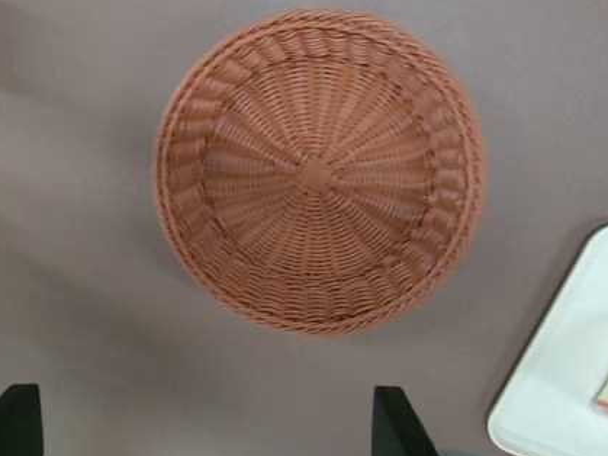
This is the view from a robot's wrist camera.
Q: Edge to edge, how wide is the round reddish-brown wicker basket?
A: 288 mm
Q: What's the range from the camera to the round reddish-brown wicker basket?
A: 531 mm
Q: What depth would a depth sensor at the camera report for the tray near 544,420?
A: 580 mm
